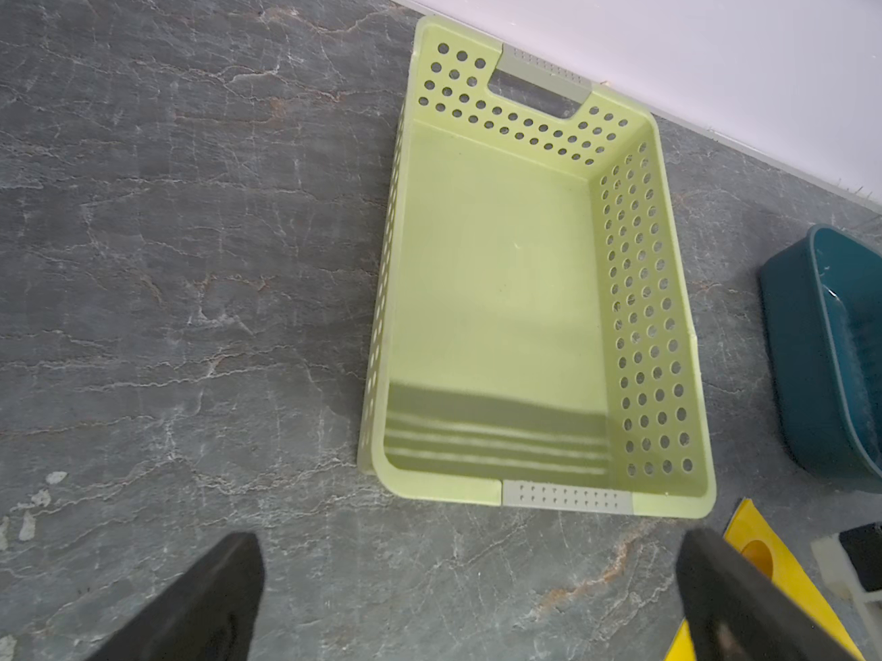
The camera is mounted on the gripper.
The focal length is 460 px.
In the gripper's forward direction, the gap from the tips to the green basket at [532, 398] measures 21.1 cm.
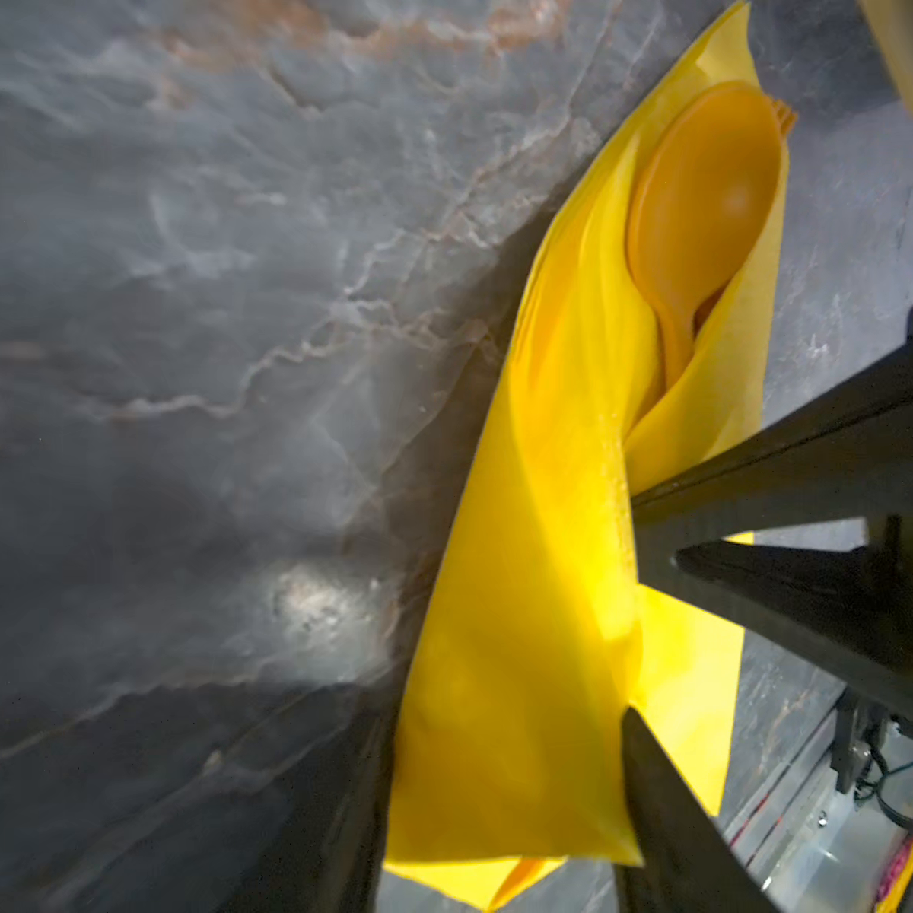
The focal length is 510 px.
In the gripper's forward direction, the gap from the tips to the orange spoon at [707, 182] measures 6.8 cm.
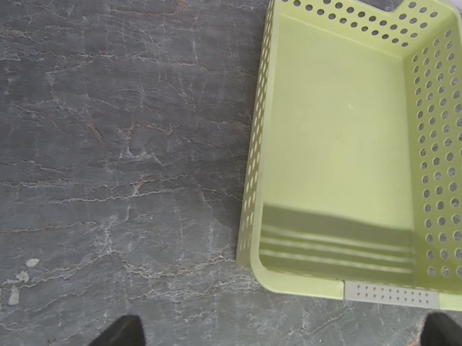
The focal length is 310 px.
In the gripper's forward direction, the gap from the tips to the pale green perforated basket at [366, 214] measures 19.8 cm.
